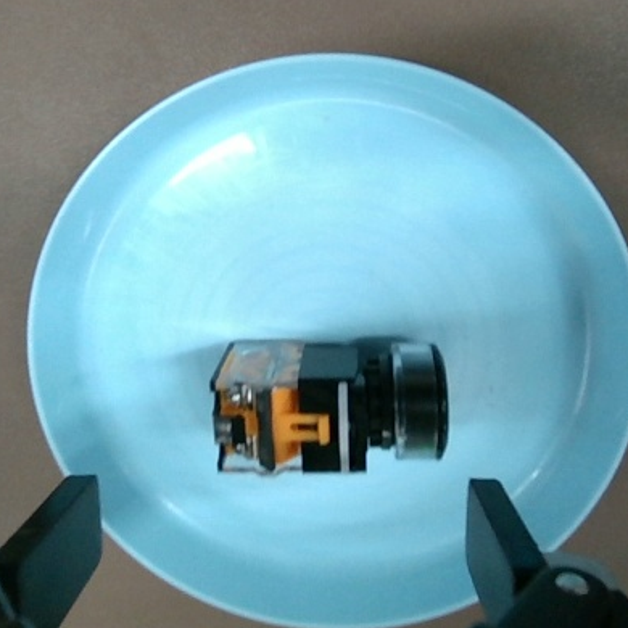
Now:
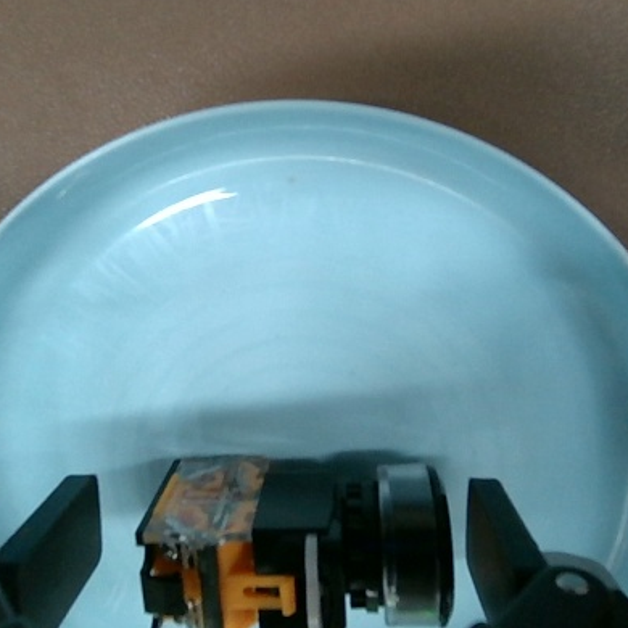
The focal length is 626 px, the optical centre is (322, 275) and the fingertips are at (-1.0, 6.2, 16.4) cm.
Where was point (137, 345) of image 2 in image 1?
[202, 250]
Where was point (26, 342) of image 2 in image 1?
[113, 247]
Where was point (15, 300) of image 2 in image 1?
[106, 215]
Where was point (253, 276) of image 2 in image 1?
[295, 195]
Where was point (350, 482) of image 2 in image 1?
[369, 356]
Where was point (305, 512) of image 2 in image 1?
[338, 366]
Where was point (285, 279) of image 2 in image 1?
[320, 197]
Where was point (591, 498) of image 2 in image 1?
[556, 377]
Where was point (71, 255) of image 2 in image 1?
[151, 179]
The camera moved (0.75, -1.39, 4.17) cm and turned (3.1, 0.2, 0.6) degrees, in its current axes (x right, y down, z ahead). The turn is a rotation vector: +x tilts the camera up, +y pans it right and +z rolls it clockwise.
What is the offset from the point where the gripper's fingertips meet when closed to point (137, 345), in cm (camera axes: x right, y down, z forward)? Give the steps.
Same point in image 1: (202, 250)
Lens distortion: small
With the camera's turn undone = (202, 250) rotated by (-3.1, -0.2, -0.6) degrees = (200, 285)
Parallax in x = 200 - 137 = 63 px
Pixels from centre = 200 - 322 = -122 px
Depth = (focal length · move right - pixels from centre · move ahead) / parallax = (626 · 0.75 - (-122) · 4.17) / 63 = (469.5 - (-508.74)) / 63 = 978.24 / 63 = 15.5 cm
Right of the camera = (x - centre x) · depth / focal length = (137 - 322) · 15.5 / 626 = -4.6 cm
Down from the camera = (y - centre y) · depth / focal length = (345 - 275) · 15.5 / 626 = 1.7 cm
Offset = (right, down, depth) - fingertips = (-4.6, 1.7, 15.5) - (-1.0, 6.2, 16.4) = (-3.6, -4.5, -0.9) cm
Is that point where the fingertips would close? no
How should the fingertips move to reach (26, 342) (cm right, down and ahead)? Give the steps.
Same point in image 1: (113, 247)
Lens distortion: small
With the camera's turn undone = (113, 247) rotated by (-3.1, -0.2, -0.6) degrees = (111, 283)
Parallax in x = 111 - 26 = 85 px
Pixels from centre = 111 - 322 = -211 px
Depth = (focal length · move right - pixels from centre · move ahead) / parallax = (626 · 0.75 - (-211) · 4.17) / 85 = (469.5 - (-879.87)) / 85 = 1349.37 / 85 = 15.9 cm
Right of the camera = (x - centre x) · depth / focal length = (26 - 322) · 15.9 / 626 = -7.5 cm
Down from the camera = (y - centre y) · depth / focal length = (342 - 275) · 15.9 / 626 = 1.7 cm
Offset = (right, down, depth) - fingertips = (-7.5, 1.7, 15.9) - (-1.0, 6.2, 16.4) = (-6.5, -4.5, -0.5) cm
Is that point where the fingertips would close? no
